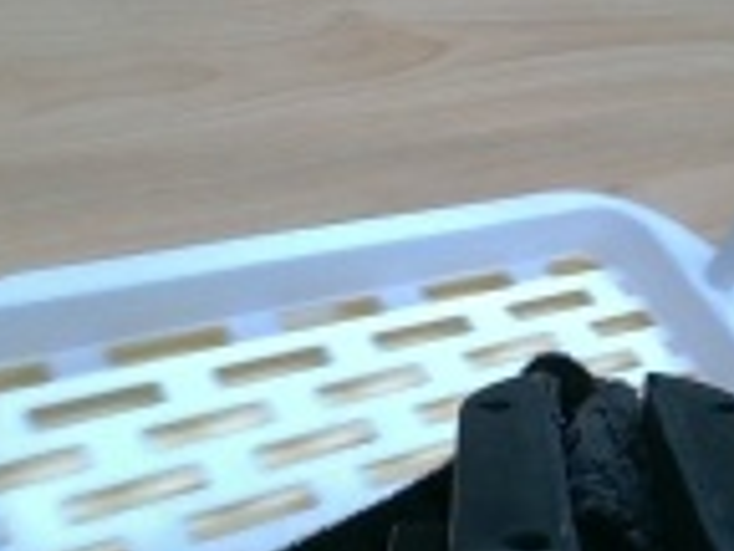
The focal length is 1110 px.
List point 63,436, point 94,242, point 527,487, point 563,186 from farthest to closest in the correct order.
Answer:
1. point 563,186
2. point 94,242
3. point 63,436
4. point 527,487

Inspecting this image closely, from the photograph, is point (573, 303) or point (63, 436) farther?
point (573, 303)

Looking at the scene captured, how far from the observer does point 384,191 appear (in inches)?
10.35

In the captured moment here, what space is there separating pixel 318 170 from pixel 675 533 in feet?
0.609

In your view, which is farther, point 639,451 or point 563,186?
point 563,186

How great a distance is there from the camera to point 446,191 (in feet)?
0.881

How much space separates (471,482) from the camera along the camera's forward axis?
0.282 feet

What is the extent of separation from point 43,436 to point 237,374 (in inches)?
1.36

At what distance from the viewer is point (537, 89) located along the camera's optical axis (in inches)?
12.18

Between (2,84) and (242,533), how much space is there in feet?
0.424

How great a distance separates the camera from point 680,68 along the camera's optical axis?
0.336m

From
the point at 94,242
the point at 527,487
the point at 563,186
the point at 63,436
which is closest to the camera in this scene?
the point at 527,487

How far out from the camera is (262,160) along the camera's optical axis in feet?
0.854

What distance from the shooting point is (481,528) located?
0.079 meters

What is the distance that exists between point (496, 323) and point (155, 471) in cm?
7.7

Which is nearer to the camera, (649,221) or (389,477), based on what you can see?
(389,477)

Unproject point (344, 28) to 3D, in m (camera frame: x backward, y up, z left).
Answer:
(-0.306, 0.065, 0.005)

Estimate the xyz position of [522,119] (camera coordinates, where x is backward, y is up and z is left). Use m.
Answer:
(-0.297, 0.041, -0.042)

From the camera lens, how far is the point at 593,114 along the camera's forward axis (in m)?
0.308

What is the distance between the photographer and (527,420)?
3.77 inches

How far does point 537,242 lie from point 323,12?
10.7cm

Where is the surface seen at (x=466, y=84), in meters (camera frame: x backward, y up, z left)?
(-0.301, 0.050, -0.027)
